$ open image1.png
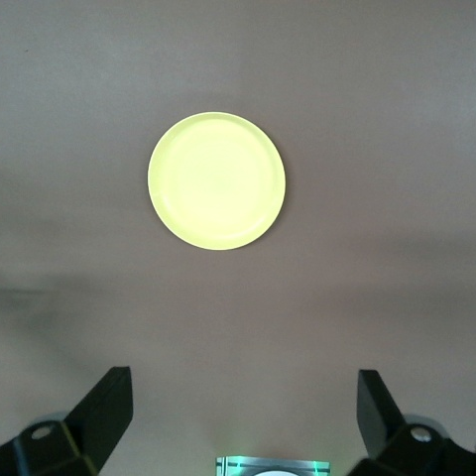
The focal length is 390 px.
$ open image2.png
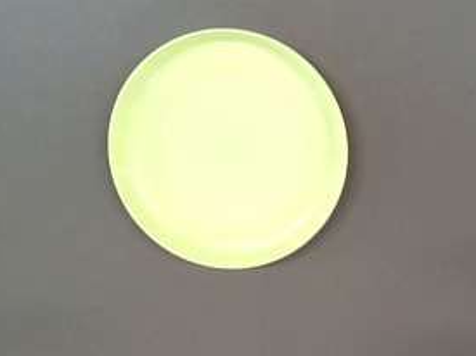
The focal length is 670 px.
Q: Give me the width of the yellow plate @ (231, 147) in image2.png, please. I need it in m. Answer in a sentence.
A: The breadth of the yellow plate @ (231, 147) in image2.png is about 0.189 m.
